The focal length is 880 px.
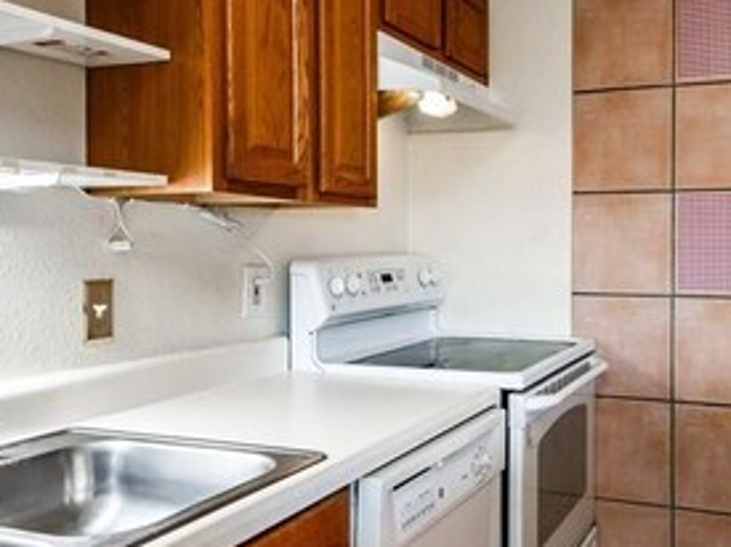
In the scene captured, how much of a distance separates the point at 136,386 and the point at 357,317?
74 cm

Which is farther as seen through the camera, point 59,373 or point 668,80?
point 668,80

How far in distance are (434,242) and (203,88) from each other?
1373 millimetres

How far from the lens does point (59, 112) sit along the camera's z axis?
5.58 ft

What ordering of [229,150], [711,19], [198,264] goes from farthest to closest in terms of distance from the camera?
[711,19] → [198,264] → [229,150]

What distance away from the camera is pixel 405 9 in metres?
2.19

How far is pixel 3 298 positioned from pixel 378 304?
105cm

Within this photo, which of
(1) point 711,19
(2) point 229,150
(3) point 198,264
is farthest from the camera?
(1) point 711,19

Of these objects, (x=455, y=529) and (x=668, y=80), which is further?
(x=668, y=80)

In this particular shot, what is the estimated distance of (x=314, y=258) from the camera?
2404 mm

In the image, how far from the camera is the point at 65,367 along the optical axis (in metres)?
1.71

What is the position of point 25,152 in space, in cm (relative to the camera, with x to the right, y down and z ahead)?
(-58, -21, 164)

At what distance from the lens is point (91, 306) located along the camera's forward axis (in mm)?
1765

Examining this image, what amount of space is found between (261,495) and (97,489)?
42 centimetres

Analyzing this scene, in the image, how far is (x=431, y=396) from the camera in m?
1.86

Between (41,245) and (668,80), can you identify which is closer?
(41,245)

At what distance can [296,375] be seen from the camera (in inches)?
86.2

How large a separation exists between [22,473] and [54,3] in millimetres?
832

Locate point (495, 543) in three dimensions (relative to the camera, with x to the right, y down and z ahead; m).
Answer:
(0.29, 0.60, 1.93)

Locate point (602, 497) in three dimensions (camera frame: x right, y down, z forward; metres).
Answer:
(0.72, 0.68, 2.58)

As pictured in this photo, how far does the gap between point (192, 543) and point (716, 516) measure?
6.01 ft

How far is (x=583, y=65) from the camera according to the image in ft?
8.46

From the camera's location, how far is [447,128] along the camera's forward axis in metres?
2.76
